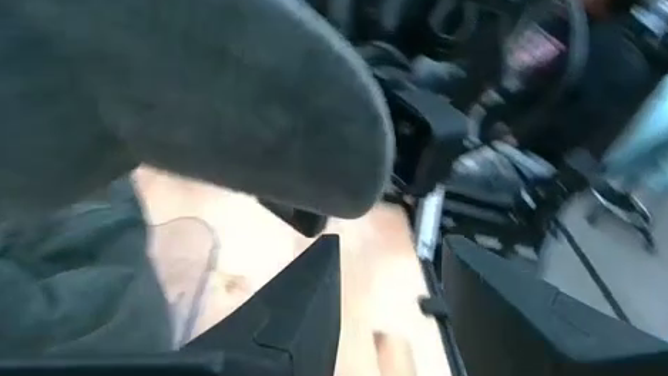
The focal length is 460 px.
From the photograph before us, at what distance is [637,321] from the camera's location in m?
2.214

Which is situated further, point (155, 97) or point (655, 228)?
point (655, 228)

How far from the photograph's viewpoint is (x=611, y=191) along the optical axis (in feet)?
10.338

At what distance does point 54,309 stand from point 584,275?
101.66 inches

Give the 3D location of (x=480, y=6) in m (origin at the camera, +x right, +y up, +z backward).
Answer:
(0.098, 0.121, -0.300)

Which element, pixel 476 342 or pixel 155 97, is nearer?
pixel 476 342

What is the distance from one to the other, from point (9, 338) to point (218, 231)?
28.4cm

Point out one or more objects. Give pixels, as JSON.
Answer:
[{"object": "hat", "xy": [98, 50]}]

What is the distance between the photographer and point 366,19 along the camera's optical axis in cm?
24.5

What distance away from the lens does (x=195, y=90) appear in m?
0.115

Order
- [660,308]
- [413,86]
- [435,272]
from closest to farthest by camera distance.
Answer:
[413,86] < [435,272] < [660,308]

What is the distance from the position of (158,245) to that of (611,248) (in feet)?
9.463

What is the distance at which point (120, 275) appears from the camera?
0.341 m

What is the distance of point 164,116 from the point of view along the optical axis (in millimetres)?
119

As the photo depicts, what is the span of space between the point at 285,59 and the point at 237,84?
1.4cm

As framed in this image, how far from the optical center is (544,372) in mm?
61

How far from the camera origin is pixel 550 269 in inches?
91.53

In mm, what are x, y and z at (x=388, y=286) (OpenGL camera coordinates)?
(69, -126, -597)
